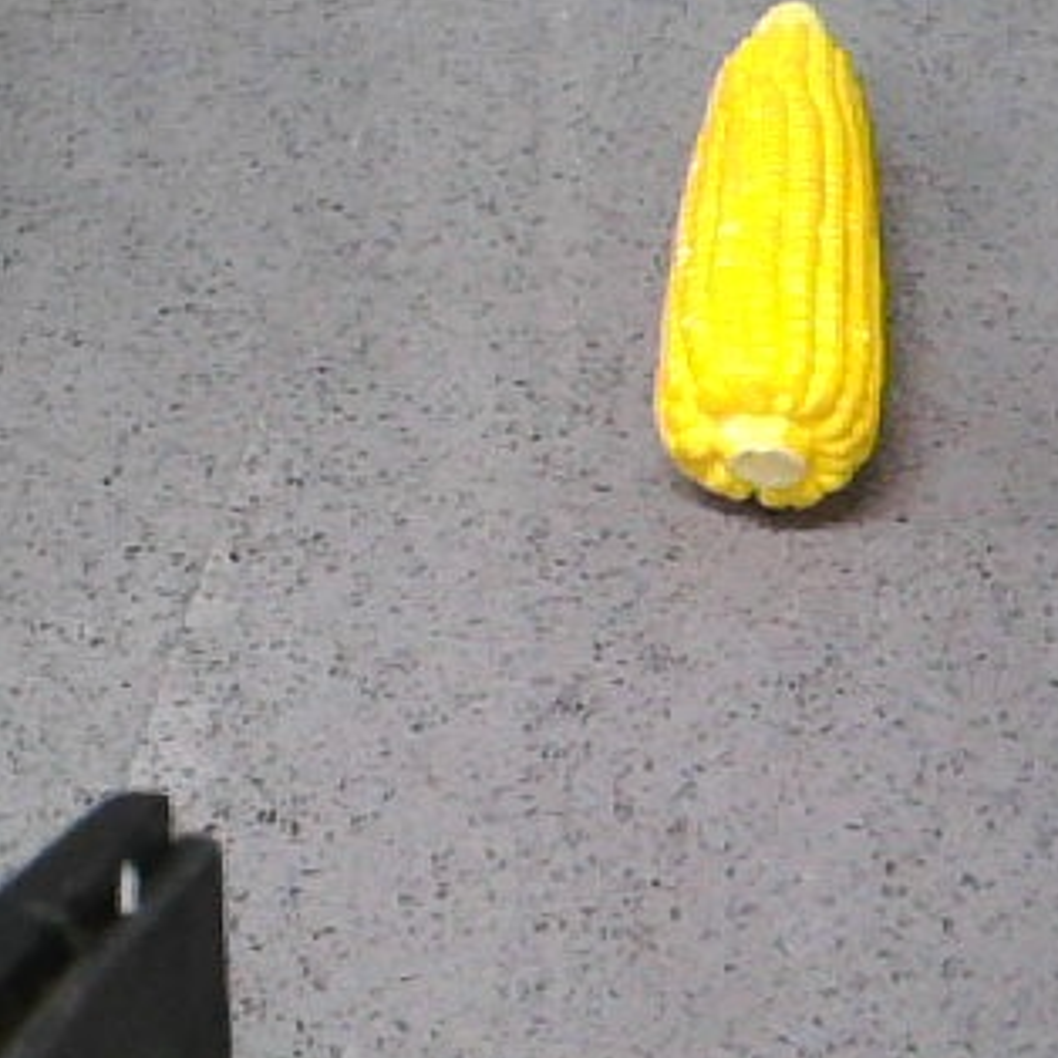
The corn located at x=773, y=288 is approximately 4.8cm in width.
The camera depth at the corn located at x=773, y=288 is 37.1cm.
